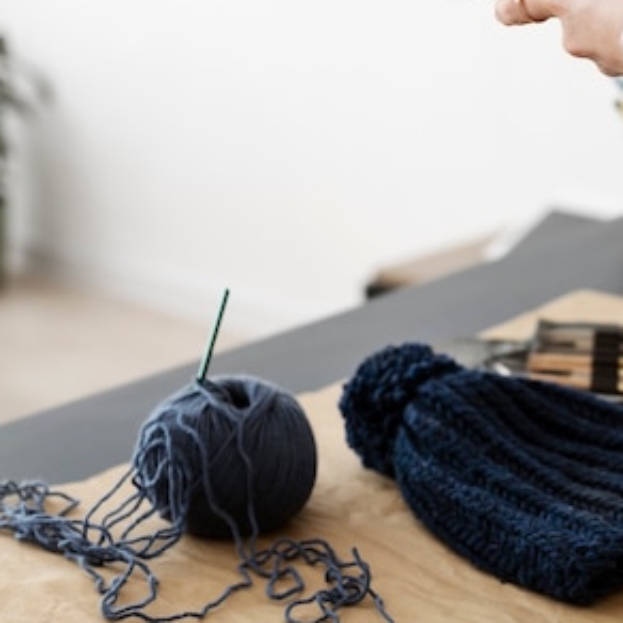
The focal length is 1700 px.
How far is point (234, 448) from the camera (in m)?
1.093
